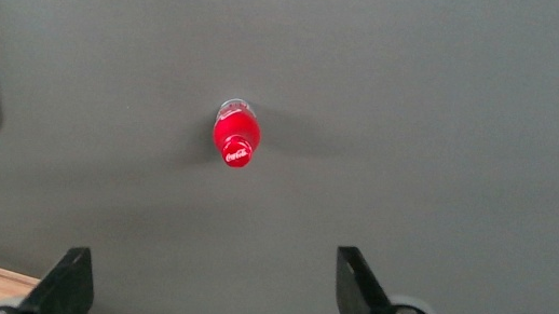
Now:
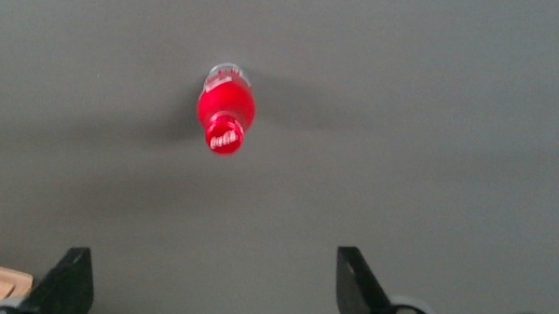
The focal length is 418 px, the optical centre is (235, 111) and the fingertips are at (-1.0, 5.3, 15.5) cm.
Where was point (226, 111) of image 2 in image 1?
[238, 134]
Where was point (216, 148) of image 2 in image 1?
[230, 161]
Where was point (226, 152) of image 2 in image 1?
[237, 166]
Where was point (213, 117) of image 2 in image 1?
[227, 138]
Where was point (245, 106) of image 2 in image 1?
[253, 131]
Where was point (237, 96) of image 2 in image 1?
[247, 123]
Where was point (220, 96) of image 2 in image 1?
[233, 122]
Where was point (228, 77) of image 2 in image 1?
[238, 108]
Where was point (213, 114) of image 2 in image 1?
[227, 136]
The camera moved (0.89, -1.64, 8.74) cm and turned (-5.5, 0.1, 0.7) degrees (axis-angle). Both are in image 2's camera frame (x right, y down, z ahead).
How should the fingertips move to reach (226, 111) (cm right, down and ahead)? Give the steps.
In image 1: (238, 134)
Lens distortion: small
Corrected for the turn = (238, 134) rotated by (5.5, -0.1, -0.7) degrees = (237, 94)
Disparity in y = 94 - 111 = -17 px
Pixels from centre = 94 - 111 = -17 px
Depth = (focal length × move down - pixels from centre × move ahead) / disparity = (418 × (-1.64) - (-17) × 8.74) / (-17) = (-685.52 - (-148.58)) / (-17) = -536.94 / (-17) = 31.6 cm
Right of the camera = (x - centre x) × depth / focal length = (226 - 235) × 31.6 / 418 = -0.7 cm
Down from the camera = (y - centre y) × depth / focal length = (111 - 111) × 31.6 / 418 = 0.0 cm
From the fingertips = (right, down, depth) - fingertips = (-0.7, 0.0, 31.6) - (-1.0, 5.3, 15.5) = (0.3, -5.3, 16.1) cm
Between the fingers? no
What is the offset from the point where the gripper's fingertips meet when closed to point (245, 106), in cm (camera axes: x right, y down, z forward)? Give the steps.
In image 1: (253, 131)
Lens distortion: small
Corrected for the turn = (253, 131) rotated by (5.5, -0.1, -0.7) degrees = (252, 91)
Disparity in y = 91 - 106 = -15 px
Pixels from centre = 91 - 111 = -20 px
Depth = (focal length × move down - pixels from centre × move ahead) / disparity = (418 × (-1.64) - (-20) × 8.74) / (-15) = (-685.52 - (-174.8)) / (-15) = -510.72 / (-15) = 34.0 cm
Right of the camera = (x - centre x) × depth / focal length = (245 - 235) × 34.0 / 418 = 0.8 cm
Down from the camera = (y - centre y) × depth / focal length = (106 - 111) × 34.0 / 418 = -0.4 cm
From the fingertips = (right, down, depth) - fingertips = (0.8, -0.4, 34.0) - (-1.0, 5.3, 15.5) = (1.8, -5.7, 18.5) cm
Between the fingers? no
